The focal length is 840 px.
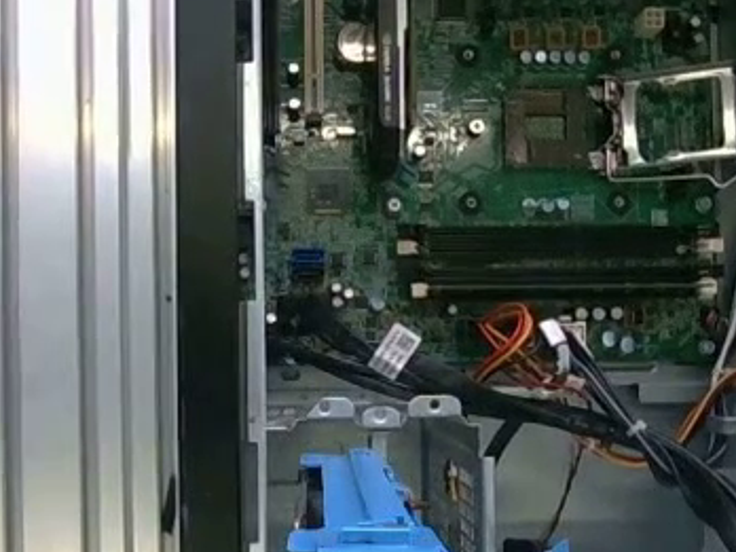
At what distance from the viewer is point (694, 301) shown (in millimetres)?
435

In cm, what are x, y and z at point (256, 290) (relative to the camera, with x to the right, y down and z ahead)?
(-3.5, 0.5, 26.5)

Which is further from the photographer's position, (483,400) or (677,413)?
(677,413)

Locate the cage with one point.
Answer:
[369,434]

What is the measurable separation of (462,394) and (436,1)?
0.688 ft

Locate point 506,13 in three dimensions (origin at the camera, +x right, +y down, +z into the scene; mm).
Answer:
(69, -132, 442)

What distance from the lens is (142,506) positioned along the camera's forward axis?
16.51 inches

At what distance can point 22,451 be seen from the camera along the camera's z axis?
416 mm

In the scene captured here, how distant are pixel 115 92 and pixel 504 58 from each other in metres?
0.20

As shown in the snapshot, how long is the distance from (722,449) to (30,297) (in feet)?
1.15

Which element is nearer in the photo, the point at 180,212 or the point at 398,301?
the point at 180,212

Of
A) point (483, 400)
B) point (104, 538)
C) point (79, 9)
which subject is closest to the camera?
point (483, 400)

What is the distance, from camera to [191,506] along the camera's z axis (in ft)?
0.82

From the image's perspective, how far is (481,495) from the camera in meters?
0.29

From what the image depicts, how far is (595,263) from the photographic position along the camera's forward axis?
42.1cm

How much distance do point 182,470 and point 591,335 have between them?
242mm

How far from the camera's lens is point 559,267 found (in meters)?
0.42

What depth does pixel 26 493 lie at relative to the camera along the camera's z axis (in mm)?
412
